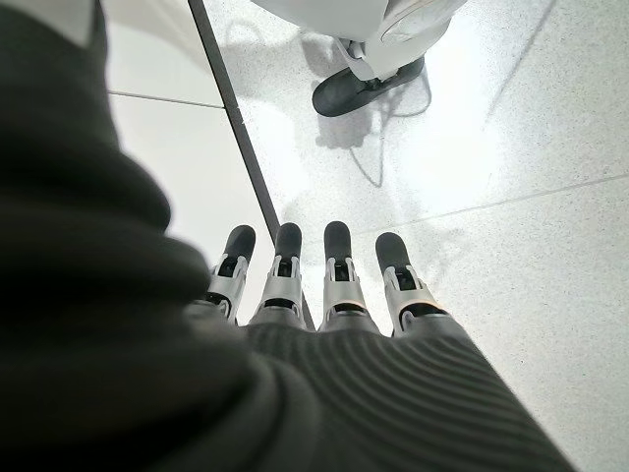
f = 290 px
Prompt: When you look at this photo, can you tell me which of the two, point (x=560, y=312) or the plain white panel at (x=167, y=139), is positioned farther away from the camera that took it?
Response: point (x=560, y=312)

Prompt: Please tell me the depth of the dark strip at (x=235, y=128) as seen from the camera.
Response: ~540 mm

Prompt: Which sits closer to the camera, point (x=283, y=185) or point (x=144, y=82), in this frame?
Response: point (x=144, y=82)

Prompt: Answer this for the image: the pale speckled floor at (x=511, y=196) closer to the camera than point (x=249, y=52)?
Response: yes

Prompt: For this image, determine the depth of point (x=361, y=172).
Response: ~549 mm

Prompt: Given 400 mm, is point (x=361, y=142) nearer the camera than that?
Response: no

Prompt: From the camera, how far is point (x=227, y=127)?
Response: ~514 mm

